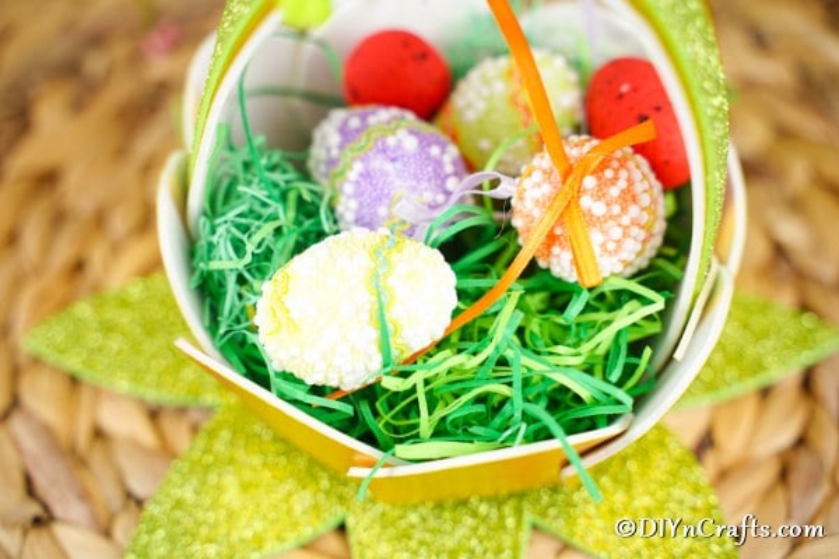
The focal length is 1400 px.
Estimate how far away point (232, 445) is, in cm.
33.4
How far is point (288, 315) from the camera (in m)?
0.292
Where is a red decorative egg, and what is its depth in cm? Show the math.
Location: (634, 106)
Edges: (601, 66), (687, 180)
Size in pixels = √((687 − 601)² + (180 − 66)²) = 143 px
Actual size ≈ 3.3 cm
Depth = focal length × actual size ÷ size in pixels = 1400 × 3.3 ÷ 143 = 32.3 cm
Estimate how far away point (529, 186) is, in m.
0.305
